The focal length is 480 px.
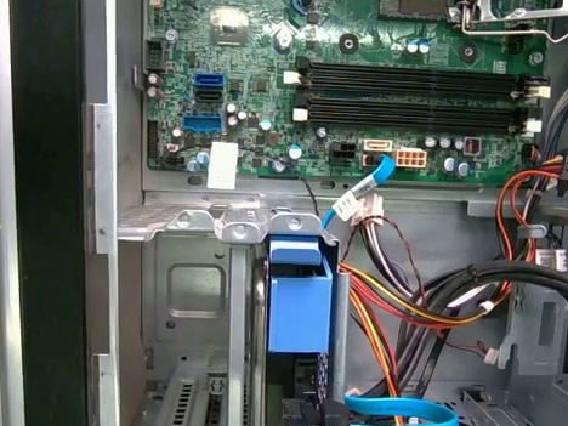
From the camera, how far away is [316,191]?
0.31m

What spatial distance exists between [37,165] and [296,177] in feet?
0.61

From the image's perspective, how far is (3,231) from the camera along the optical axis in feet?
1.00

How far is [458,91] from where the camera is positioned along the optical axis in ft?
0.98

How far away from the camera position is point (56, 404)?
142 mm

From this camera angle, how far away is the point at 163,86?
28.8 cm

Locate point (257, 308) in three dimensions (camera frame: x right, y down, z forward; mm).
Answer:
(-9, 34, 169)

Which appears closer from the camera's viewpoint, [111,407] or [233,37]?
[111,407]

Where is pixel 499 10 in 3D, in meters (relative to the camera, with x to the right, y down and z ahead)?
(0.132, -0.124, 0.298)

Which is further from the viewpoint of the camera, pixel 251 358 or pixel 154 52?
pixel 154 52

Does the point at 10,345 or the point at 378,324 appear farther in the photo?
the point at 10,345

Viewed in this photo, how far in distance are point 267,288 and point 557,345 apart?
8.16 inches

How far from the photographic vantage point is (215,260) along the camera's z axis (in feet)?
1.03

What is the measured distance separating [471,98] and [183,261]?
209 millimetres

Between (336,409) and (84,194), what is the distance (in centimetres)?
10.0

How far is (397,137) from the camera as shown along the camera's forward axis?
0.30 metres

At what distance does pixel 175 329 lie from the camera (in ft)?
1.04
